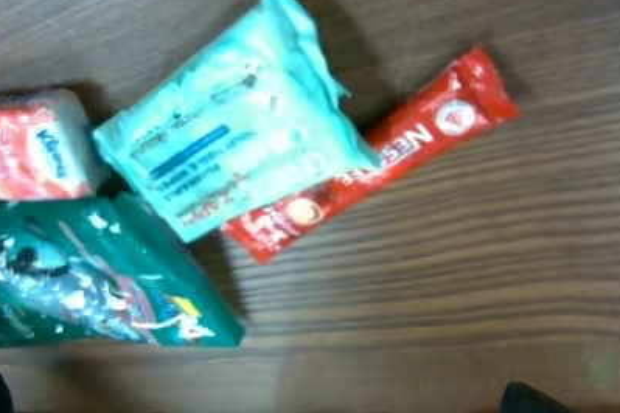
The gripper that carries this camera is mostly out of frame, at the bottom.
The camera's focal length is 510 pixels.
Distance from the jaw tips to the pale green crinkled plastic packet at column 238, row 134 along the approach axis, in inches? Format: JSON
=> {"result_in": 5.7}
